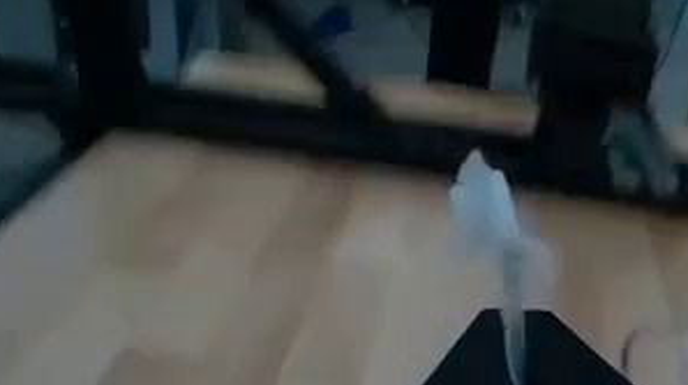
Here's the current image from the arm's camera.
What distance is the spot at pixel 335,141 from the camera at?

58.9 centimeters

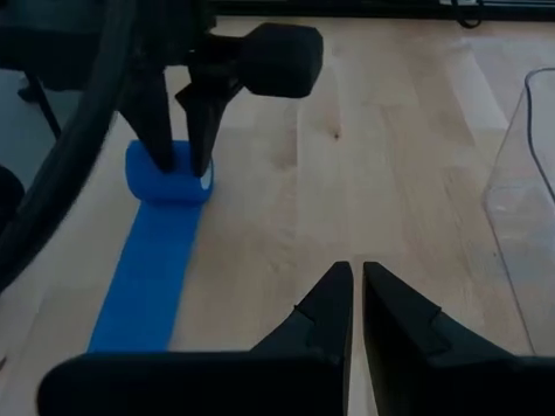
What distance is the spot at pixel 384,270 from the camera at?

9.6 centimeters

